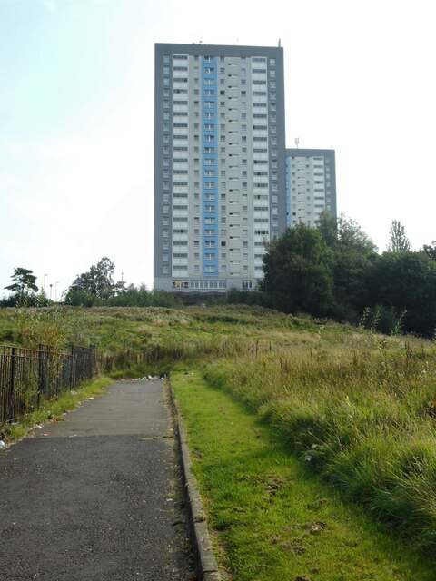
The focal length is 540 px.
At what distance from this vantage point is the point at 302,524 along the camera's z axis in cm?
472

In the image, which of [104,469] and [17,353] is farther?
[17,353]

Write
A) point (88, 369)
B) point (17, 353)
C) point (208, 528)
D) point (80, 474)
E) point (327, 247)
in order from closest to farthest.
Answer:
point (208, 528)
point (80, 474)
point (17, 353)
point (88, 369)
point (327, 247)

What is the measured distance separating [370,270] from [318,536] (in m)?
73.7

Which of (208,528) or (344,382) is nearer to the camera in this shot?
(208,528)

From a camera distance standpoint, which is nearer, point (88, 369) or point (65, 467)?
point (65, 467)

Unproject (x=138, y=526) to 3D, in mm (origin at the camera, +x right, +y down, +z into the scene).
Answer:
(-773, 2302, 5289)

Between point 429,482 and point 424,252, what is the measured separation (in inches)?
3174

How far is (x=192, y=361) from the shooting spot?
93.5 feet

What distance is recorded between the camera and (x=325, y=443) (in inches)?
257

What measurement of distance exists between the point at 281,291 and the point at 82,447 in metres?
65.2

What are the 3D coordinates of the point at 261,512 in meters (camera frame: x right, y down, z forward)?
(0.40, 2.06, 5.05)

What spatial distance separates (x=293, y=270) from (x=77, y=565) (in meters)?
66.8

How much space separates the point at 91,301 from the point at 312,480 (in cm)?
6601

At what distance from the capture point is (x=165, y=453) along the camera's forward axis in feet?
28.6

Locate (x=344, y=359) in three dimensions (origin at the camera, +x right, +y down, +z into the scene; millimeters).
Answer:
(2767, 1518, 11875)

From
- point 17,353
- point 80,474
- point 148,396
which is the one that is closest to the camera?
point 80,474

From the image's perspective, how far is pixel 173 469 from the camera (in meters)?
7.57

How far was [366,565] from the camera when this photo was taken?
387cm

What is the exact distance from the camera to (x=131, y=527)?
17.3 ft

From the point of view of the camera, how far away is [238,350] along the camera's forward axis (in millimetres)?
25484

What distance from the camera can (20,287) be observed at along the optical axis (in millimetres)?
18844

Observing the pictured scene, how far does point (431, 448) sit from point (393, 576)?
166cm
